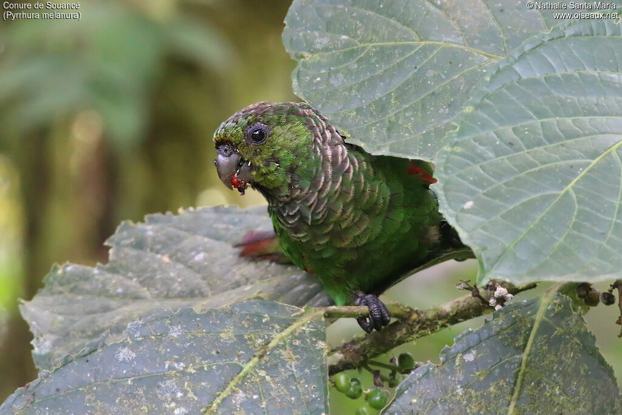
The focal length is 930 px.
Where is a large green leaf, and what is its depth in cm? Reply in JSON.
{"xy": [159, 278], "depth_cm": 39.0}
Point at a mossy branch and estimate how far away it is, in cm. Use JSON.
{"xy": [404, 327], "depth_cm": 33.5}
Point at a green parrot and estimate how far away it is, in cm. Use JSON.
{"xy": [334, 201], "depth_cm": 37.0}
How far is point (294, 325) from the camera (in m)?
0.302
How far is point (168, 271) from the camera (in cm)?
39.3
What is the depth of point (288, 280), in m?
0.394
